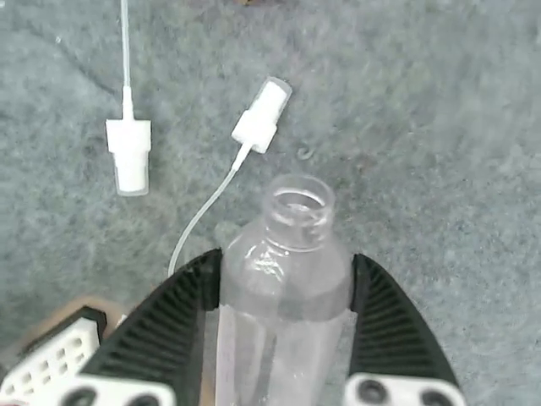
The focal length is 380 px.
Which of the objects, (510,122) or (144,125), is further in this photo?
(510,122)

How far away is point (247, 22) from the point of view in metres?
0.23

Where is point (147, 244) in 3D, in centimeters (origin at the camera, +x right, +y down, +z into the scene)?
(-7.9, 2.4, 23.1)

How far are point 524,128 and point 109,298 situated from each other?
313mm

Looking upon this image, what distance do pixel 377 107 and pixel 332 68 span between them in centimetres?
4.0

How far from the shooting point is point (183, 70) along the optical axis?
0.748 ft

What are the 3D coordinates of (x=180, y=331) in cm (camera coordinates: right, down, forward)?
(-2.5, 3.2, 9.6)

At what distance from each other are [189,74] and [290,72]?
6.3 centimetres

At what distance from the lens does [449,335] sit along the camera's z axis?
28.6 cm

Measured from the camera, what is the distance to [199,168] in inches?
9.22

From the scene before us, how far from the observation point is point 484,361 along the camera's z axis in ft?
0.97

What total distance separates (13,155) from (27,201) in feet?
0.09

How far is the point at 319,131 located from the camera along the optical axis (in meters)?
0.25

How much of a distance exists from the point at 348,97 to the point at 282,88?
4.5cm

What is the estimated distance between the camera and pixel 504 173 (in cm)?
28.6

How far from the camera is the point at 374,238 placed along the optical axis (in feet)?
0.87

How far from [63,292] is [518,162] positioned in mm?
323

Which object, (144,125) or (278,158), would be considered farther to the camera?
(278,158)

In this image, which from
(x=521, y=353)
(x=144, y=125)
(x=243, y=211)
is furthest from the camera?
(x=521, y=353)

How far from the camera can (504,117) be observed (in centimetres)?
28.2

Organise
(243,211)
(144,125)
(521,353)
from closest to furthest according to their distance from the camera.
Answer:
(144,125), (243,211), (521,353)

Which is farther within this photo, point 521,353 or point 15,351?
point 521,353

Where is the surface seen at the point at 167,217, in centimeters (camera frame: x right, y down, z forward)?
(-6.8, 0.9, 23.2)
